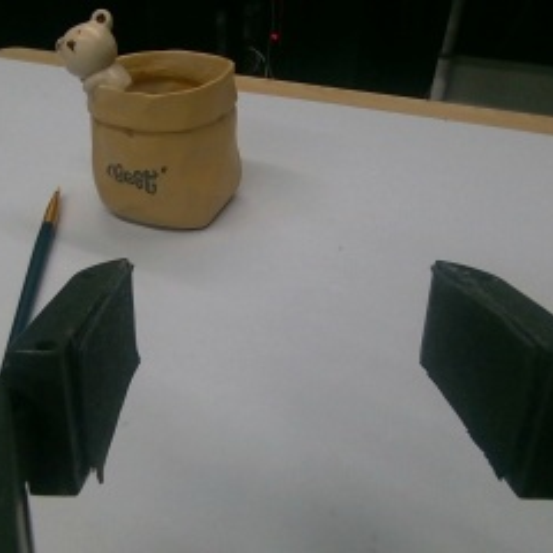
Jaw opening for the pot (centimetres)? A rough figure will do. Digits only.
8
Camera-to-pot range (centimetres)? A rough figure will do. Digits only.
24
The brush is how far from the camera (centimetres)? A rough figure will do. Digits only.
25
